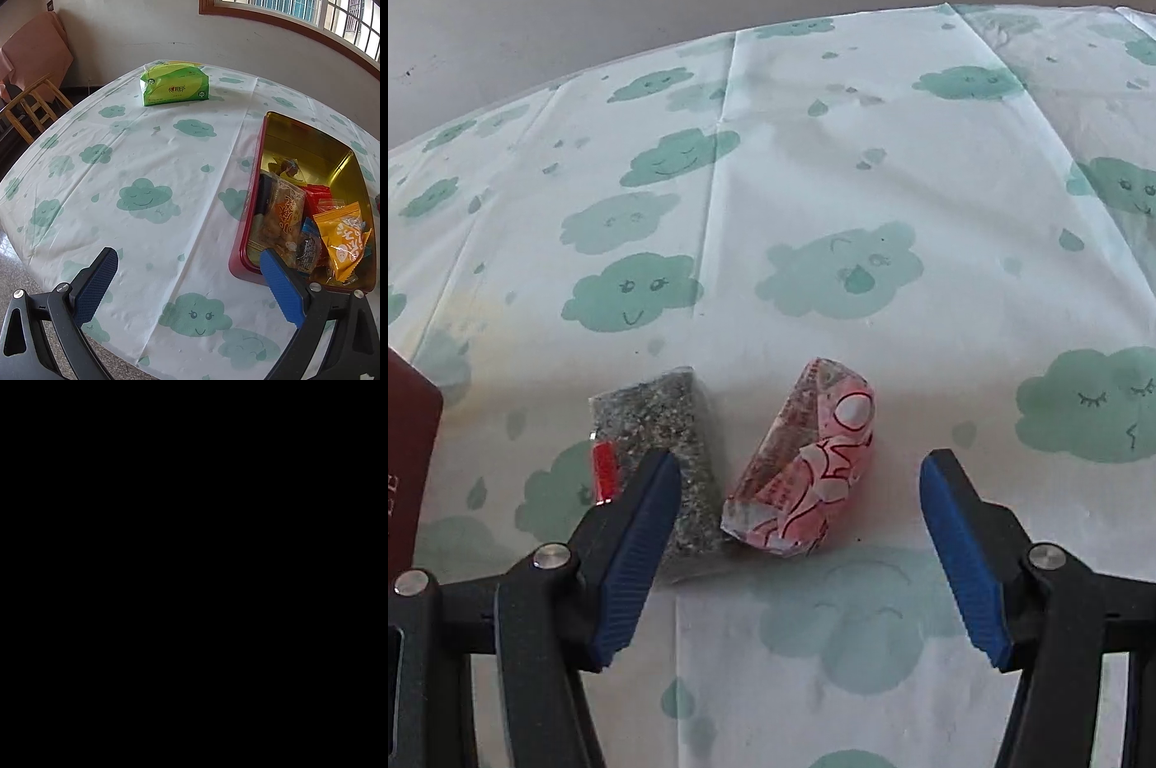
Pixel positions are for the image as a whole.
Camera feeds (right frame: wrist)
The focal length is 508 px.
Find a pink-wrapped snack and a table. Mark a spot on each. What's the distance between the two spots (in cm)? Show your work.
Pink-wrapped snack: at (807, 477), depth ≈ 12.1 cm
Table: at (890, 164), depth ≈ 23.2 cm
Gap in the image plane ≈ 12.1 cm
Depth gap = 23.2 − 12.1 = 11.1 cm
Straight-line distance = √(gap in the image plane² + depth gap²) = √(12.1² + 11.1²) = 16.4 cm
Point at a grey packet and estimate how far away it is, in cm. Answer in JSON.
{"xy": [664, 436], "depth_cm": 13.9}
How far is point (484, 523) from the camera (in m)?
0.158
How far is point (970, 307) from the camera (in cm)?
17.8
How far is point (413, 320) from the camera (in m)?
0.237
